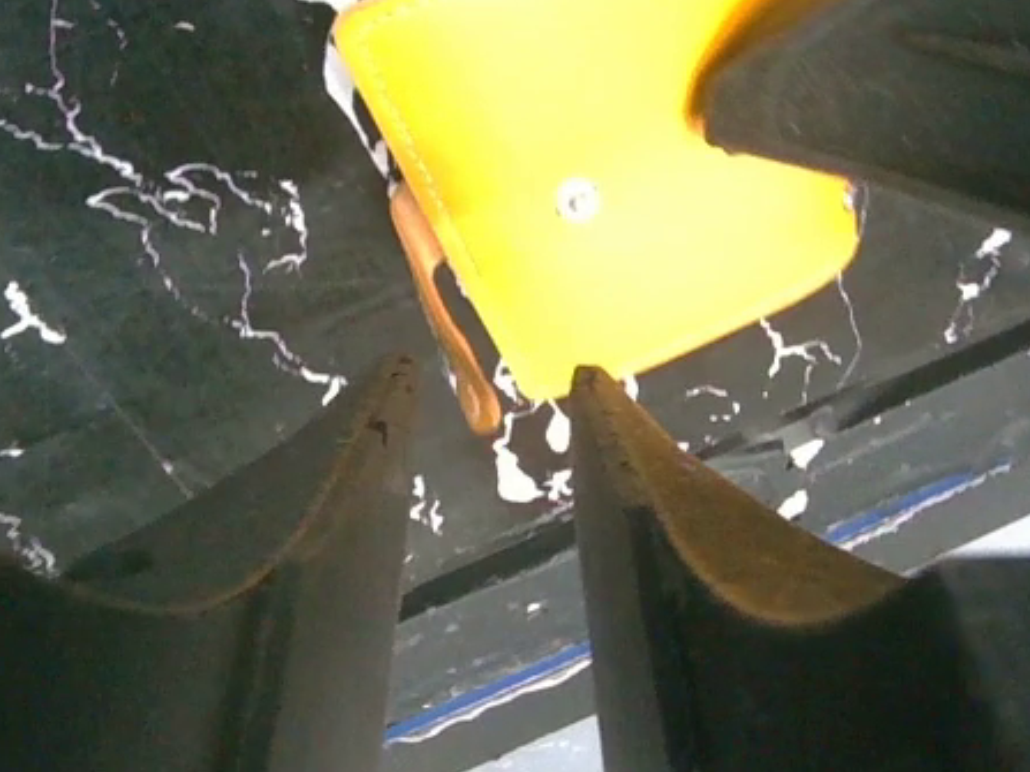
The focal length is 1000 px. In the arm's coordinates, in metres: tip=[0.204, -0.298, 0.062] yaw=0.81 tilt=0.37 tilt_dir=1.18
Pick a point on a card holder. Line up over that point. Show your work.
Card holder: at (625, 238)
Where the gripper would land: (413, 217)
Gap right in the picture ≈ 0.038 m
Gap up in the picture ≈ -0.009 m
Picture right, in the arm's axes = (cos(yaw), sin(yaw)) = (cos(0.81), sin(0.81)) = (0.689, 0.724)
Picture up, in the arm's axes = (-sin(yaw), cos(yaw)) = (-0.724, 0.689)
Move = gap right × picture right + gap up × picture up = 0.038 × (0.689, 0.724) + (-0.009) × (-0.724, 0.689) = (0.033, 0.021) m
New position = tip + move = (0.204, -0.298) + (0.033, 0.021) = (0.237, -0.277) m
Distance to move = √(0.033² + 0.021²) = 0.039 m
Lined up before moving (within 0.02 m)? 0.039 ≥ 0.02, so no
